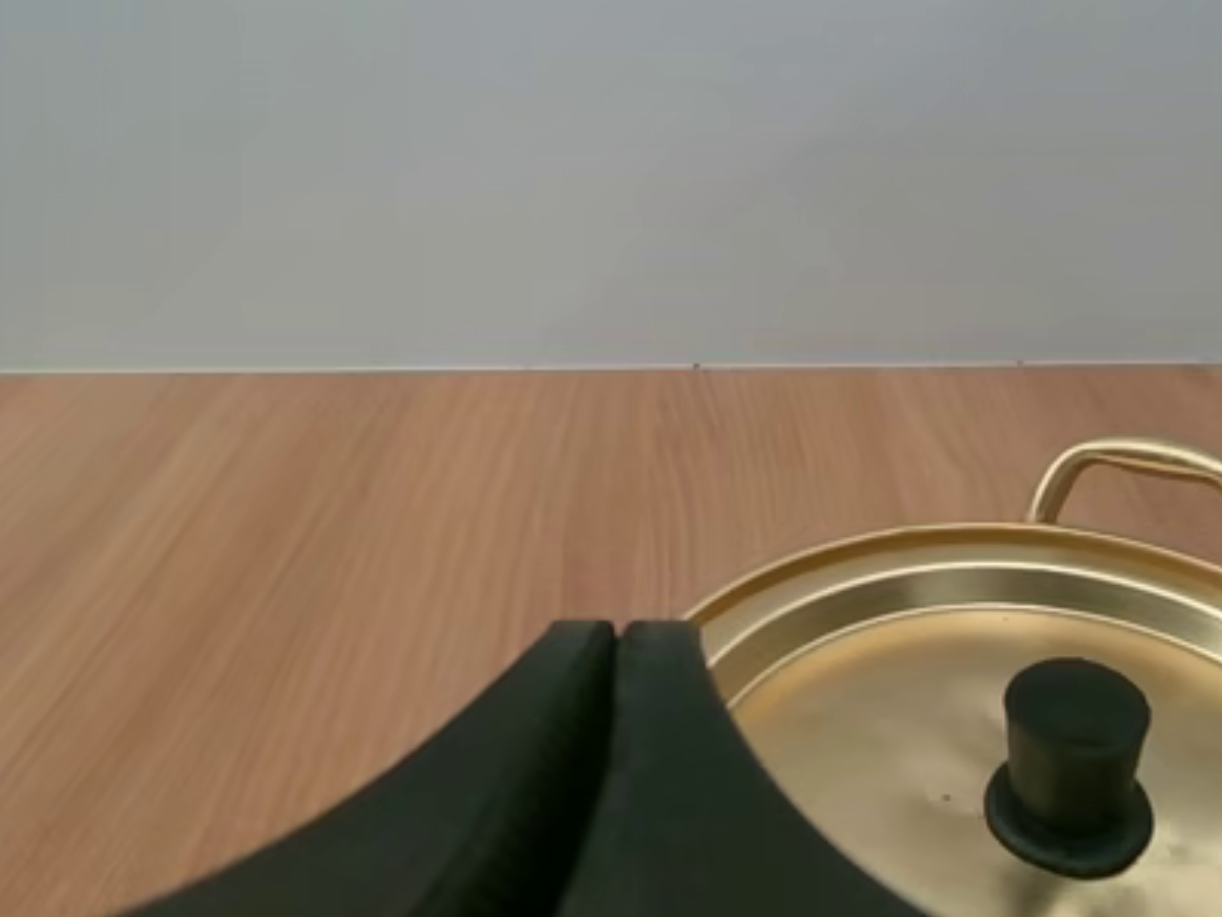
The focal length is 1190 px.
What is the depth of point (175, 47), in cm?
44.0
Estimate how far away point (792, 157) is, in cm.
46.5
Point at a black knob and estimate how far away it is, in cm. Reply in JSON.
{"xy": [1073, 759], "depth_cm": 18.0}
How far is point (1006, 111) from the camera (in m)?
0.458
